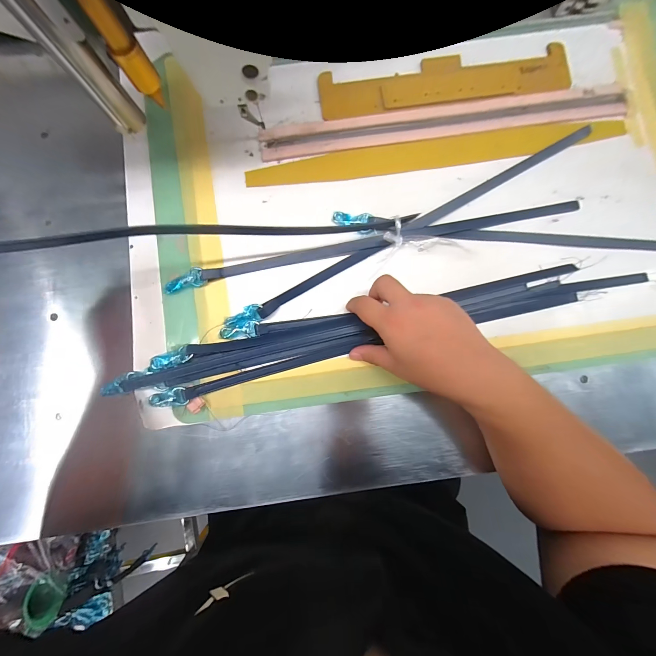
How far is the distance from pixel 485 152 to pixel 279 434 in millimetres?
435

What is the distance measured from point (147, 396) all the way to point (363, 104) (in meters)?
0.45

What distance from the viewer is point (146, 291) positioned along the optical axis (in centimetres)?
34.3

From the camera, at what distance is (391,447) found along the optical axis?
335 mm

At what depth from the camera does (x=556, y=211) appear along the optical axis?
35.4 cm

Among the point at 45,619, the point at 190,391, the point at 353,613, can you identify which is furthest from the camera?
the point at 45,619

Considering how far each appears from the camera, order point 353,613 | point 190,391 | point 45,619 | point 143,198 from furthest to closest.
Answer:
point 45,619
point 143,198
point 190,391
point 353,613

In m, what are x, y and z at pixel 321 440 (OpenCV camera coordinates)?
(-0.007, 0.134, 0.332)

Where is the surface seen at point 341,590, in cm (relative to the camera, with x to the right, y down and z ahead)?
(1.0, 19.7, 20.9)

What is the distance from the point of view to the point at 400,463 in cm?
33.2

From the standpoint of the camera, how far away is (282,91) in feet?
1.21

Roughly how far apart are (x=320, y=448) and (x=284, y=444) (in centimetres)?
4.4

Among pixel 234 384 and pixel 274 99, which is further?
pixel 274 99

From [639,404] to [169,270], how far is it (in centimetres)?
58.8

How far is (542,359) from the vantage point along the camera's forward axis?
0.34 metres

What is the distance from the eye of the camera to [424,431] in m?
0.33

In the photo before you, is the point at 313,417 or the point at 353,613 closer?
the point at 353,613

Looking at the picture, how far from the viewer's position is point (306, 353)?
0.33 metres

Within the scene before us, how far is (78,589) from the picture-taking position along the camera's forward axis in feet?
1.73

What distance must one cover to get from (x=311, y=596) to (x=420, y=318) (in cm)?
23.3

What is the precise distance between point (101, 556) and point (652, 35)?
1231 millimetres

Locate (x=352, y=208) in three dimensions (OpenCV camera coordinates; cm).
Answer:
(3.0, -15.0, 34.9)
